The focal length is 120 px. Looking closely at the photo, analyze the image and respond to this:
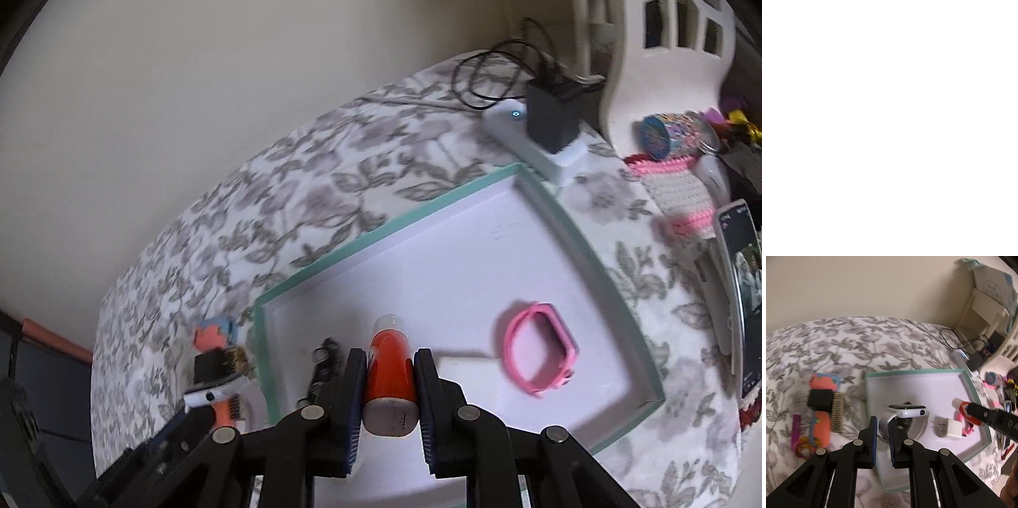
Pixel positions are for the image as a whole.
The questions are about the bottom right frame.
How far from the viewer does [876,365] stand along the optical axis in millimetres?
300

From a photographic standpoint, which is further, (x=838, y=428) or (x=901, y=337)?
(x=901, y=337)

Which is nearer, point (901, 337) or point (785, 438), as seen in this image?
point (785, 438)

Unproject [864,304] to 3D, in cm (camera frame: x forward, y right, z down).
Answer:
(41.1, -10.7, -32.5)

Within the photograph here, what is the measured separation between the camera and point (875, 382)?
26.8 centimetres

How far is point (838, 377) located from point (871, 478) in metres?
0.220

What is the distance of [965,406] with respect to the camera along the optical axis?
0.155 metres

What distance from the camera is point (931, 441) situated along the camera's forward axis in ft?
0.716

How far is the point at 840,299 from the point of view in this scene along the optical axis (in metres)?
0.365

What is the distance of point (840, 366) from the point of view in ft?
0.914

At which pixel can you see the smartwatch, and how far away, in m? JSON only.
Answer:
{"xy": [907, 410], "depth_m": 0.111}

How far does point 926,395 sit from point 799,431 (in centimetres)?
29.5

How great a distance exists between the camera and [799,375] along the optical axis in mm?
243

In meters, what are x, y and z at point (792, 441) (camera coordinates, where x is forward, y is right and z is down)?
(0.150, -0.192, 0.114)

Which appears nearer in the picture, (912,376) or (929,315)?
(912,376)

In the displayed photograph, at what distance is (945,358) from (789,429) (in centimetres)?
48.4

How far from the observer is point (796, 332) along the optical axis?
0.335 meters

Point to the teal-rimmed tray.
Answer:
(976,391)

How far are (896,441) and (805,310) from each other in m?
0.584
